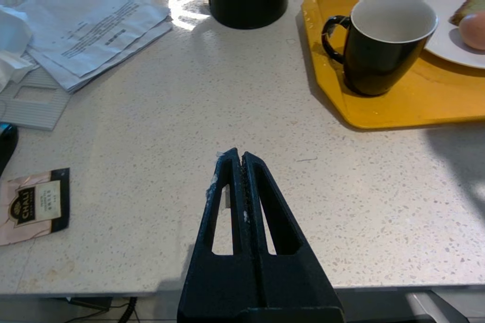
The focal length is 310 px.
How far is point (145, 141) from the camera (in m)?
0.427
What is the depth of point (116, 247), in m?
0.360
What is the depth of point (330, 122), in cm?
40.6
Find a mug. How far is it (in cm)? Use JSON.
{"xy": [391, 25], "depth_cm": 38.5}
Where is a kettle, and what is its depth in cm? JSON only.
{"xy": [246, 14], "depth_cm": 49.3}
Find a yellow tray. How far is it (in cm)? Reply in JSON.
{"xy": [445, 91], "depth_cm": 40.9}
